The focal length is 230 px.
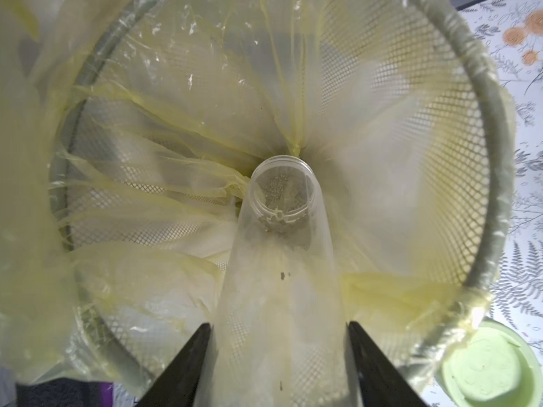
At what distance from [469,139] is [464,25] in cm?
4.8

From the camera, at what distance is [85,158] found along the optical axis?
0.138m

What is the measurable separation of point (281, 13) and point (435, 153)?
0.124m

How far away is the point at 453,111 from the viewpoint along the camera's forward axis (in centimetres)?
11.6

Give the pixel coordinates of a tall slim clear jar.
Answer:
(278,282)

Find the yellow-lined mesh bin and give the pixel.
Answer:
[497, 141]

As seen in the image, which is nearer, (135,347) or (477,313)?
(477,313)

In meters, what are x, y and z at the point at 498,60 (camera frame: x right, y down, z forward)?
(0.350, -0.207, 0.344)

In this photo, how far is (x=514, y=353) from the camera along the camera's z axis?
0.197 m

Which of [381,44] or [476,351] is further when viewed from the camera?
[476,351]

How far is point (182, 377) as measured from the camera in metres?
0.067

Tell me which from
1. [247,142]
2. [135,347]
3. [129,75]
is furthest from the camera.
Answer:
[247,142]

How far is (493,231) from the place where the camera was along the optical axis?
98 mm

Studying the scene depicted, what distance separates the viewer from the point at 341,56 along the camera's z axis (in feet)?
0.518

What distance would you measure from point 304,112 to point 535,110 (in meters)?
0.376

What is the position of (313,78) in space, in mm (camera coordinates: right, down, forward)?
(35, -96, 185)

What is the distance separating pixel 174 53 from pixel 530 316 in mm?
505

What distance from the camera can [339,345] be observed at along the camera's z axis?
90 millimetres

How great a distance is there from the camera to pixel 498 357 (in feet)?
0.652
